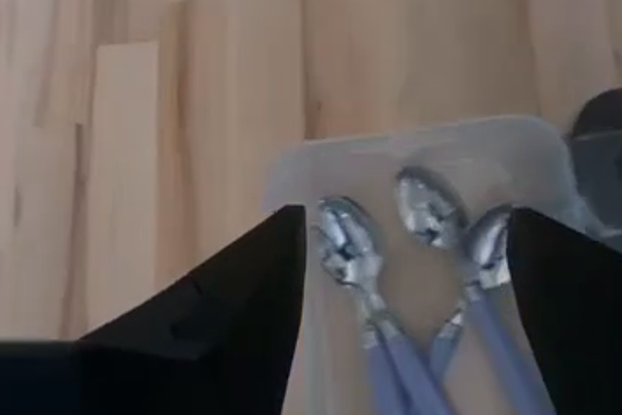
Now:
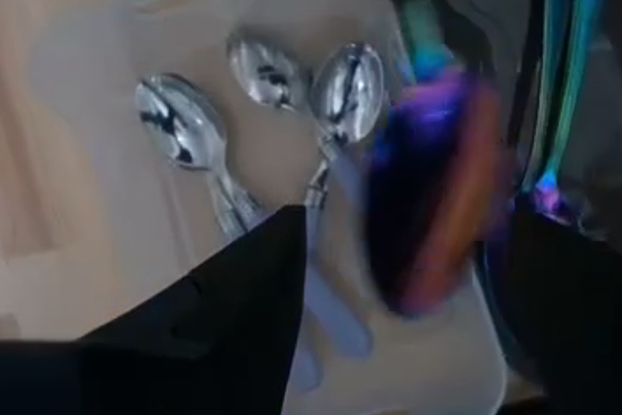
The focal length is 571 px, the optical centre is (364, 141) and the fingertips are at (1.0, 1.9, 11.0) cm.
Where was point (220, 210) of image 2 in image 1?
[363, 326]
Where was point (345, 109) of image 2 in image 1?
[493, 258]
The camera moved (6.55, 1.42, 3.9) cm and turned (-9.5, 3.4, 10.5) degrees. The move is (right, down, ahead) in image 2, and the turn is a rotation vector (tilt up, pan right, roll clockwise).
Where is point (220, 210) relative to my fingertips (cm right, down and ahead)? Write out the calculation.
Same point in image 1: (363, 326)
Lens distortion: small
Corrected for the turn = (363, 326) rotated by (9.5, -3.4, -10.5) degrees = (354, 227)
Disparity in x = 354 − 220 = 134 px
Pixels from centre = 354 − 364 = -10 px
Depth = (focal length × move right − pixels from centre × move ahead) / disparity = (571 × 6.55 − (-10) × 3.9) / 134 = (3740.05 − (-39)) / 134 = 3779.05 / 134 = 28.2 cm
Right of the camera = (x − centre x) × depth / focal length = (220 − 364) × 28.2 / 571 = -7.1 cm
Down from the camera = (y − centre y) × depth / focal length = (210 − 141) × 28.2 / 571 = 3.4 cm
From the fingertips = (right, down, depth) − fingertips = (-7.1, 3.4, 28.2) − (1.0, 1.9, 11.0) = (-8.1, 1.5, 17.2) cm
Between the fingers? no
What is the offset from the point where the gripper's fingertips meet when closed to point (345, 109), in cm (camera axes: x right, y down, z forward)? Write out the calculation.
Same point in image 1: (493, 258)
Lens distortion: small
Corrected for the turn = (493, 258) rotated by (9.5, -3.4, -10.5) degrees = (466, 140)
Disparity in x = 466 − 345 = 121 px
Pixels from centre = 466 − 364 = 102 px
Depth = (focal length × move right − pixels from centre × move ahead) / disparity = (571 × 6.55 − 102 × 3.9) / 121 = (3740.05 − 397.8) / 121 = 3342.25 / 121 = 27.6 cm
Right of the camera = (x − centre x) × depth / focal length = (345 − 364) × 27.6 / 571 = -0.9 cm
Down from the camera = (y − centre y) × depth / focal length = (109 − 141) × 27.6 / 571 = -1.5 cm
From the fingertips = (right, down, depth) − fingertips = (-0.9, -1.5, 27.6) − (1.0, 1.9, 11.0) = (-1.9, -3.4, 16.6) cm
Between the fingers? no
